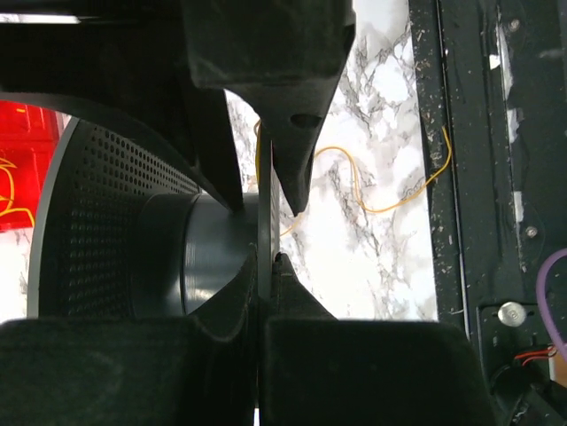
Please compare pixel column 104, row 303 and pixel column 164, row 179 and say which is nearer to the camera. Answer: Pixel column 104, row 303.
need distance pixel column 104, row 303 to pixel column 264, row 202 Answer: Approx. 8.0 cm.
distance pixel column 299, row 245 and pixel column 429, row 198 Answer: Approx. 17.6 cm.
